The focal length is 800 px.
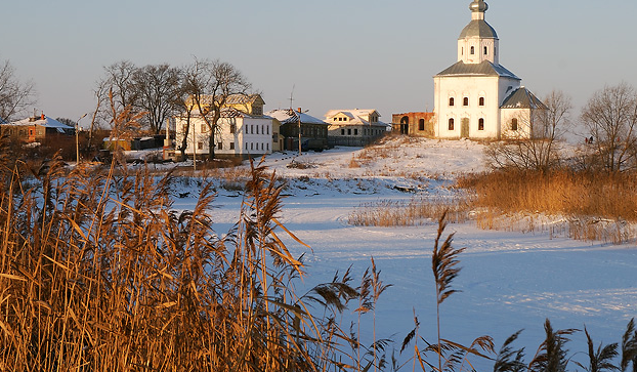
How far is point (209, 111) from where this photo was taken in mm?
70262

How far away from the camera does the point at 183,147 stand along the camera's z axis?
6533cm

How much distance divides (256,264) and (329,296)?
520 mm

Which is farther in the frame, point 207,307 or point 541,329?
point 541,329

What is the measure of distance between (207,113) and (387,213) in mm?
51220

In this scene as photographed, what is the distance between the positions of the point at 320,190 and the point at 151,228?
112ft

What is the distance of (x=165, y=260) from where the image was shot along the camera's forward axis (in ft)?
12.2

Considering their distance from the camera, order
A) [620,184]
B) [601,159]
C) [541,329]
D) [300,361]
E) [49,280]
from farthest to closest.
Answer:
1. [601,159]
2. [620,184]
3. [541,329]
4. [49,280]
5. [300,361]

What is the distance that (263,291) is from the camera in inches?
137

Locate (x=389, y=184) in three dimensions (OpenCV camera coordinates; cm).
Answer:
(365, -5, 4098)

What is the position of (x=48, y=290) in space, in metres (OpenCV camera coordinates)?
(-1.32, 0.52, 4.02)

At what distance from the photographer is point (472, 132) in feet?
257

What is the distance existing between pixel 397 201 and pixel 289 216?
9569 mm

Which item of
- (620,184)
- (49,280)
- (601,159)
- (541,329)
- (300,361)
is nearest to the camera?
(300,361)

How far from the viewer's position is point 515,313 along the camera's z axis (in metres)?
8.72

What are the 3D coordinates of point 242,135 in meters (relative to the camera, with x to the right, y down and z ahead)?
(-7.04, -4.63, 75.25)

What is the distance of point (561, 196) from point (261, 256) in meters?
17.5

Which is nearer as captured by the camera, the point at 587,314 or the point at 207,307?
the point at 207,307

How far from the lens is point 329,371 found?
488cm

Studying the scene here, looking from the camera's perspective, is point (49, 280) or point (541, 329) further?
point (541, 329)

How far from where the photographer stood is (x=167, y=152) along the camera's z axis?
68823 mm

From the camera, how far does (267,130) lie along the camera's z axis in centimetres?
7922

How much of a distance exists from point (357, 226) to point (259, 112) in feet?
201
